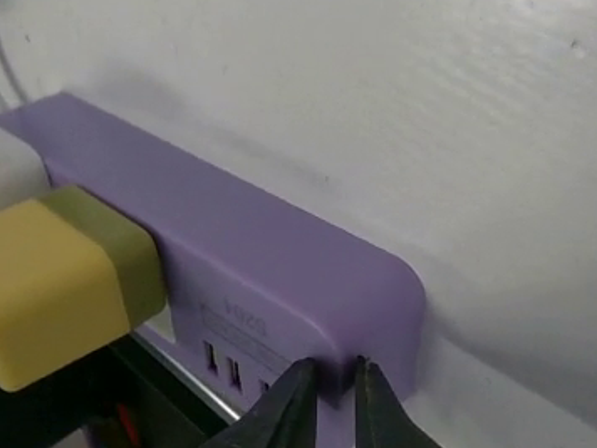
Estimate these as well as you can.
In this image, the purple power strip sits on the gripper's left.
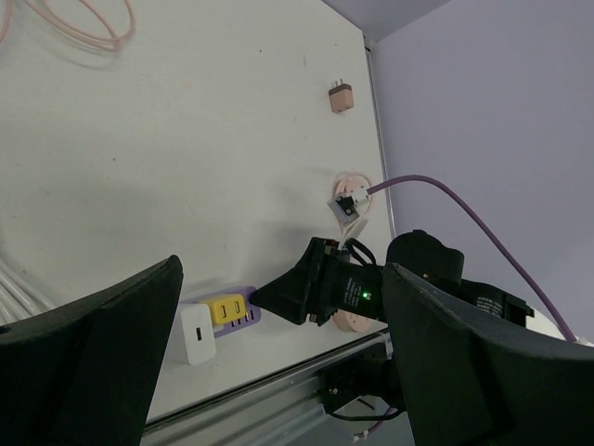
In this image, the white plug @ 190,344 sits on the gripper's left.
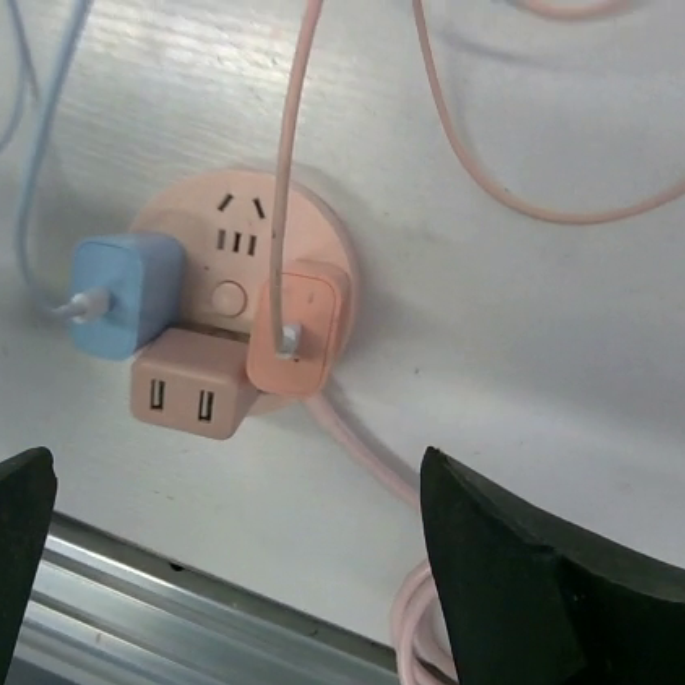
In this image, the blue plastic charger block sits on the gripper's left.
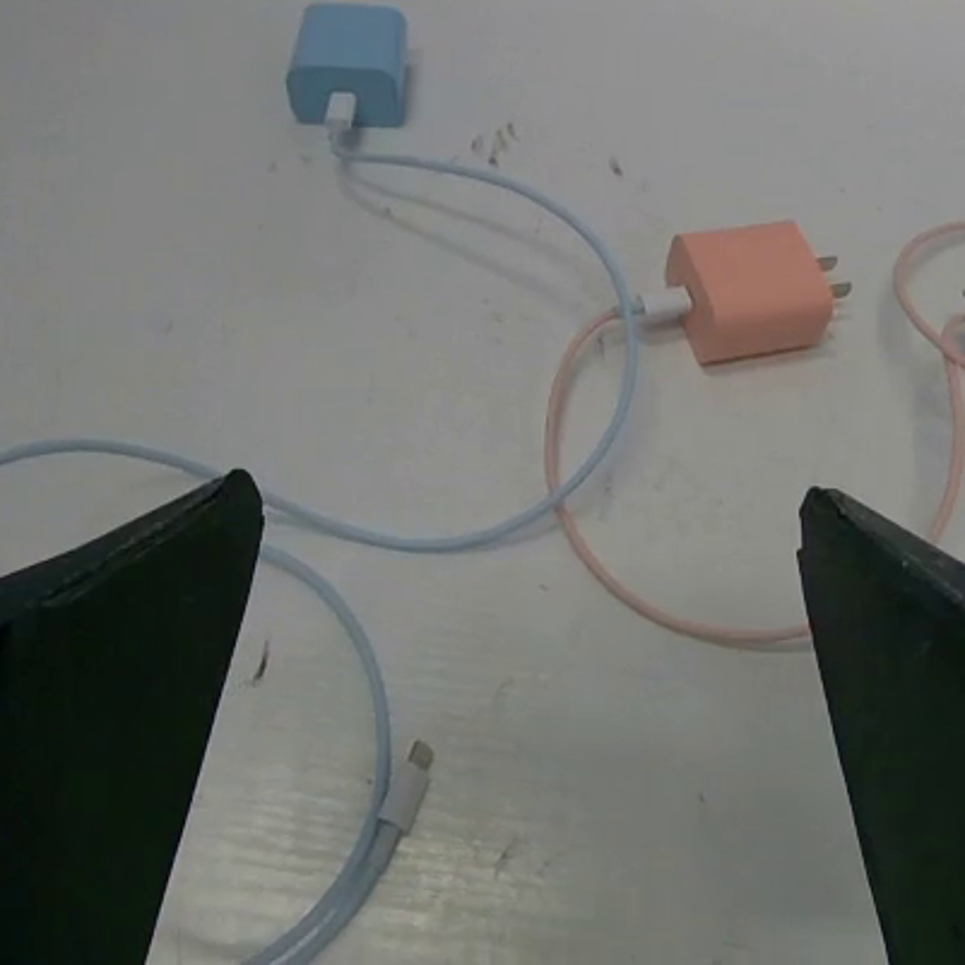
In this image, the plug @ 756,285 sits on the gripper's right.
